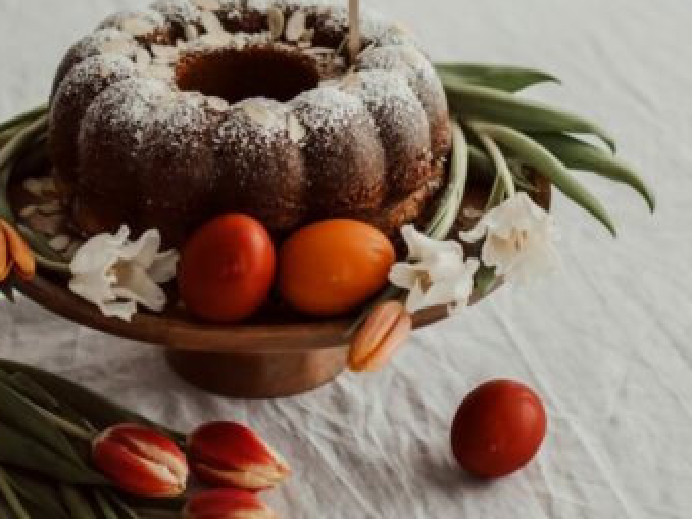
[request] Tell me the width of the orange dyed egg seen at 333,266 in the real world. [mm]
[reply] I'd say 47 mm.
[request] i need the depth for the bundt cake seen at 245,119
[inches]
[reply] Estimated at 46.7 in.
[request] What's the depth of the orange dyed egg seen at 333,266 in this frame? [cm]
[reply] The camera is 114.3 cm from the orange dyed egg seen at 333,266.
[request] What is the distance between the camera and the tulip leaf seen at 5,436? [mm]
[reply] Around 1152 mm.
